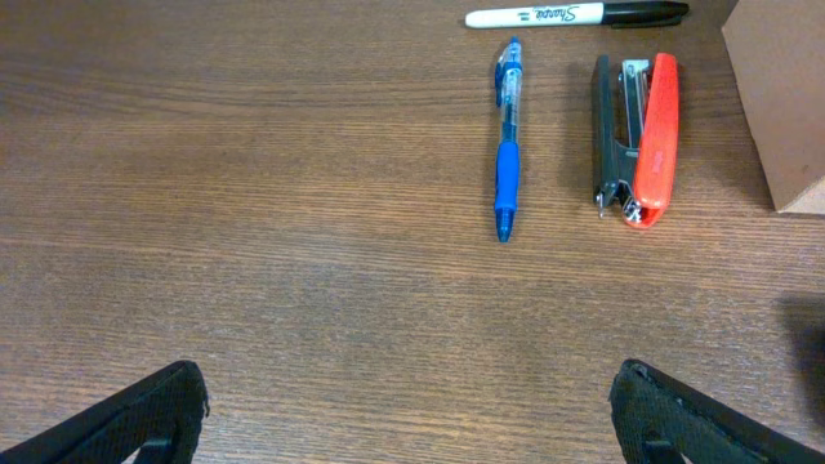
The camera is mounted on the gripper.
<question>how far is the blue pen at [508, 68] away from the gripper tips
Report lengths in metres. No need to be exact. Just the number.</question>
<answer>0.21</answer>
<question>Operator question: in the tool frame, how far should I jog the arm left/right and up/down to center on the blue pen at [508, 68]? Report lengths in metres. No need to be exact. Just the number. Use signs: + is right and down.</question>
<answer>[0.06, -0.05]</answer>
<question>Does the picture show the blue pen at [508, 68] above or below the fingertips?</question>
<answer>above</answer>
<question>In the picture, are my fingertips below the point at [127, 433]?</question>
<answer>no</answer>
